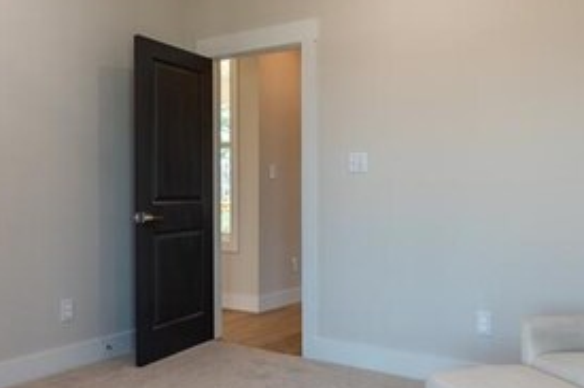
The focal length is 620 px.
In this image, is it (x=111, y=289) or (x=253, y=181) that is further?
(x=253, y=181)

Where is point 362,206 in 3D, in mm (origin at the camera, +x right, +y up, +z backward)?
(388, -76, -3836)

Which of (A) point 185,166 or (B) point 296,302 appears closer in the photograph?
(A) point 185,166

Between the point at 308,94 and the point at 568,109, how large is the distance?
1391mm

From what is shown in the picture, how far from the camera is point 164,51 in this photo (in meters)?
3.77

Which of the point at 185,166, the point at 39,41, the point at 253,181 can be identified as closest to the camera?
the point at 39,41

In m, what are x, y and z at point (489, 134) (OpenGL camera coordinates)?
(1.00, 0.31, -3.51)

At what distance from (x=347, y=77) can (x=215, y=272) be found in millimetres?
1623

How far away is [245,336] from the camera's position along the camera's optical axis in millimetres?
4554

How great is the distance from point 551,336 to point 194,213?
2.25 metres

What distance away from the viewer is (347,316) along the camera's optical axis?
3.88 meters

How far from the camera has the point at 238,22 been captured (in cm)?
424

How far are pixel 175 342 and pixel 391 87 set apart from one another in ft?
6.68

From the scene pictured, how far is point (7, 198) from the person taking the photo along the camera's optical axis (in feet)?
10.3

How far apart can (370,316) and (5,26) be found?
2.66 m

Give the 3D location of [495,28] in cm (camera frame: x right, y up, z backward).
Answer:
(103, 87, -348)

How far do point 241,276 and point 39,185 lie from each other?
2588mm

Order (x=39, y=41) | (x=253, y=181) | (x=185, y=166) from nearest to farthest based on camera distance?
1. (x=39, y=41)
2. (x=185, y=166)
3. (x=253, y=181)

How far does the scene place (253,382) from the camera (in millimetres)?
3412

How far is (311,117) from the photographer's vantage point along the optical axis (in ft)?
12.9

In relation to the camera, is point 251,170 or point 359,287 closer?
point 359,287

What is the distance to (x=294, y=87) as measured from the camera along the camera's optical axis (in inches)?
237

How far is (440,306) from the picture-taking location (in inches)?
143
